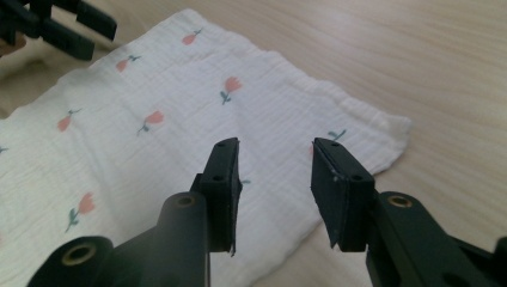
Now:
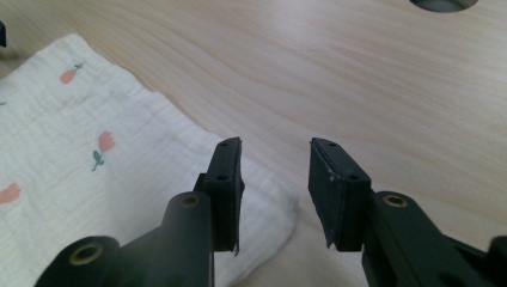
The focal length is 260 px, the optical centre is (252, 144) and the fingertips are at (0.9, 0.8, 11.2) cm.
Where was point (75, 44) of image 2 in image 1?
[192, 16]
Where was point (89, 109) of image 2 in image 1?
[212, 62]
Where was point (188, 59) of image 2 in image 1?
[295, 28]
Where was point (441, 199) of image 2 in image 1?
out of view
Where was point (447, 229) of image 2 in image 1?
out of view
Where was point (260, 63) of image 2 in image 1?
[359, 34]
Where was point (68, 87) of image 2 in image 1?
[191, 47]
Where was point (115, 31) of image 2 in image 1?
[226, 7]
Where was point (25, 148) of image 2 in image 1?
[162, 88]
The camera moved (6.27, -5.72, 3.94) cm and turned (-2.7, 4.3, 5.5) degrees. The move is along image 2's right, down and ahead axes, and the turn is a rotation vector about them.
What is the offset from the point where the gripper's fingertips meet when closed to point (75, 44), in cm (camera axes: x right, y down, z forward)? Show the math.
Same point in image 1: (192, 16)
Lens distortion: small
Without the rotation = (192, 16) rotated by (2.7, -4.3, -5.5) degrees = (156, 5)
Disparity in x = 156 - 75 = 81 px
Pixels from centre = 156 - 252 = -96 px
Depth = (focal length * move right - pixels from centre * move ahead) / disparity = (260 * 6.27 - (-96) * 3.94) / 81 = (1630.2 - (-378.24)) / 81 = 2008.44 / 81 = 24.8 cm
Right of the camera = (x - centre x) * depth / focal length = (75 - 252) * 24.8 / 260 = -16.9 cm
Down from the camera = (y - centre y) * depth / focal length = (44 - 144) * 24.8 / 260 = -9.5 cm
From the fingertips = (right, down, depth) - fingertips = (-16.9, -9.5, 24.8) - (0.9, 0.8, 11.2) = (-17.8, -10.3, 13.6) cm
Would closing now pinch that exact spot? no
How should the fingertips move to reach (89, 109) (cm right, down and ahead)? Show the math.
Same point in image 1: (212, 62)
Lens distortion: small
Without the rotation = (212, 62) rotated by (2.7, -4.3, -5.5) degrees = (182, 52)
Disparity in x = 182 - 89 = 93 px
Pixels from centre = 182 - 252 = -70 px
Depth = (focal length * move right - pixels from centre * move ahead) / disparity = (260 * 6.27 - (-70) * 3.94) / 93 = (1630.2 - (-275.8)) / 93 = 1906 / 93 = 20.5 cm
Right of the camera ≈ -13.0 cm
Down from the camera ≈ -2.8 cm
From the fingertips = (right, down, depth) - fingertips = (-13.0, -2.8, 20.5) - (0.9, 0.8, 11.2) = (-13.9, -3.6, 9.3) cm
Would closing now pinch that exact spot? no
